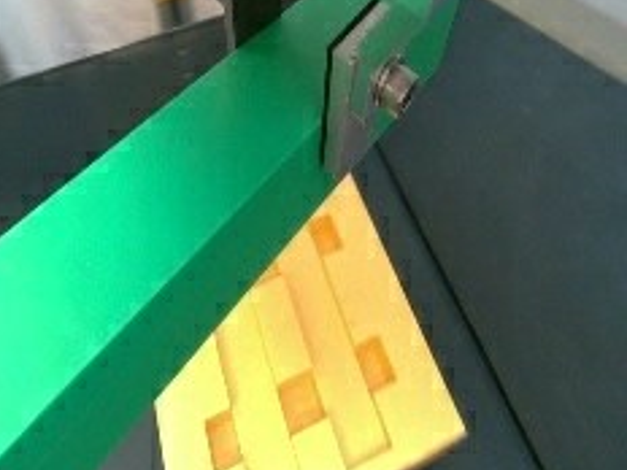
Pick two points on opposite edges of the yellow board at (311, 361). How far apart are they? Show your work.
Actual size ~ 22.5 cm
Opposite edges: (161, 429), (412, 316)
Size in the image = sqrt((412 - 161)**2 + (429 - 316)**2) = 275 px
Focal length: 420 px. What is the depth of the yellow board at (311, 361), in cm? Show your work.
Depth = focal length * actual size / size in the image = 420 * 22.5 / 275 = 34.4 cm
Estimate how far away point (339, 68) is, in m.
0.12
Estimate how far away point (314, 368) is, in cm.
36.5
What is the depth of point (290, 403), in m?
0.36
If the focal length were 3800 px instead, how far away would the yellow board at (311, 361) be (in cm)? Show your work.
Depth = focal length * actual size / size in the image = 3800 * 22.5 / 275 = 310.9 cm
